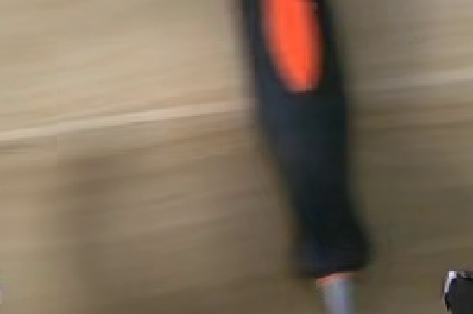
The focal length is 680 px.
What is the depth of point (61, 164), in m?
0.178
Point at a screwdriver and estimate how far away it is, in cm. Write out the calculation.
Location: (292, 52)
Edges: (292, 256), (368, 240)
Size in the image = √((368 − 292)² + (256 − 240)²) = 78 px
Real size ≈ 1.7 cm
Depth = focal length × real size ÷ size in the image = 680 × 1.7 ÷ 78 = 14.8 cm
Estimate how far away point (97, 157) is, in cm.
17.8
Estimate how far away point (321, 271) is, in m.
0.151
